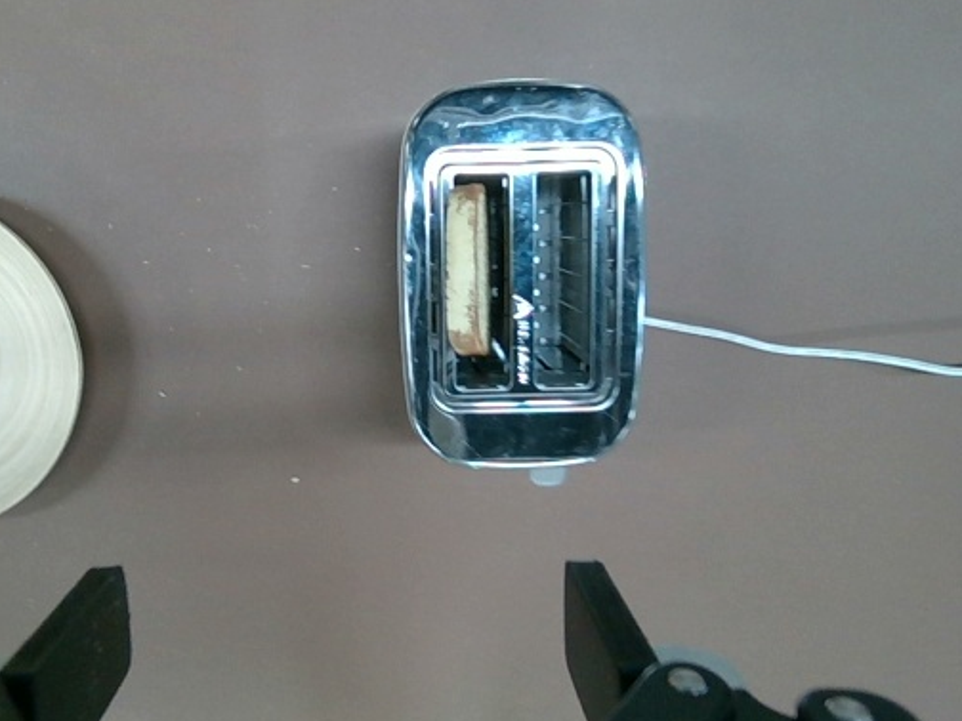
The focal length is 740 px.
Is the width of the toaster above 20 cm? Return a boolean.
False
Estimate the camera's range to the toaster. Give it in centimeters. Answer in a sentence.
The camera is 46.2 cm from the toaster.
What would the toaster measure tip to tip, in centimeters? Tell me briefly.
Best guess, 24.7 cm.
